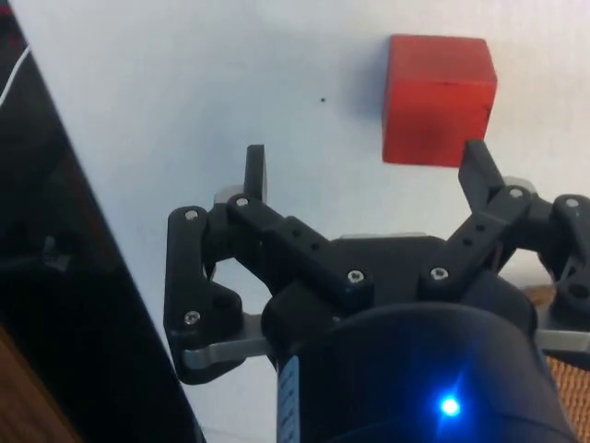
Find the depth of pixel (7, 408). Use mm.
Approx. 718 millimeters
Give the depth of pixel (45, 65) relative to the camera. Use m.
Approx. 0.334 meters
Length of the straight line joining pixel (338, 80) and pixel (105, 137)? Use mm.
Approx. 157 millimeters
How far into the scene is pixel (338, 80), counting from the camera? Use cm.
Approx. 31.7 centimeters
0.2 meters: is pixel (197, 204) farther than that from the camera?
Yep
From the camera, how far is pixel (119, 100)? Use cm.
Approx. 34.4 centimeters
